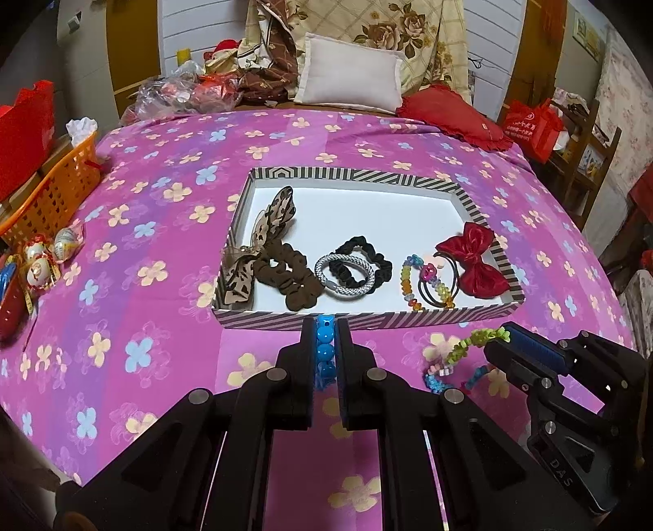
From the camera's viewpoint, the farther of the spot at pixel (220, 238) and the spot at pixel (406, 78) is the spot at pixel (406, 78).
Depth comparison of the spot at pixel (479, 195) and the spot at pixel (393, 334): the farther is the spot at pixel (479, 195).
Looking at the spot at pixel (384, 208) and the spot at pixel (514, 331), the camera sits closer to the spot at pixel (514, 331).
From the spot at pixel (479, 195) to the spot at pixel (384, 208) it is 24.7 centimeters.
Taking depth into account, the spot at pixel (514, 331) and the spot at pixel (177, 399) are 26.8 centimeters apart.
